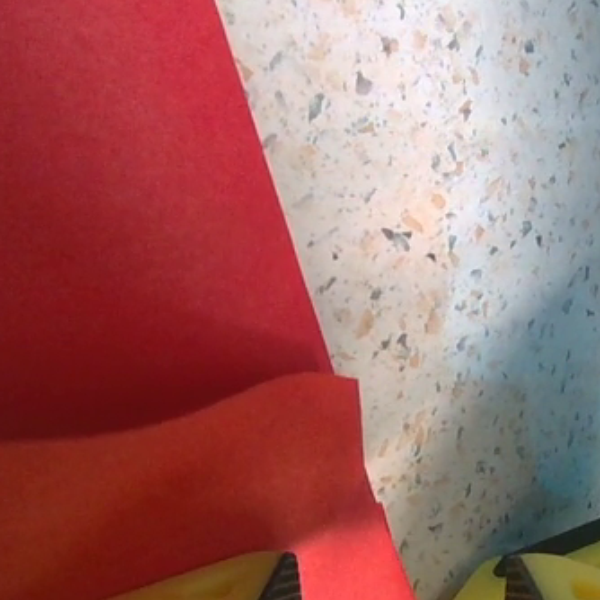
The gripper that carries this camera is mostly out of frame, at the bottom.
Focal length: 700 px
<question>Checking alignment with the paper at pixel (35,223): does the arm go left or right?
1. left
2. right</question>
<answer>1</answer>
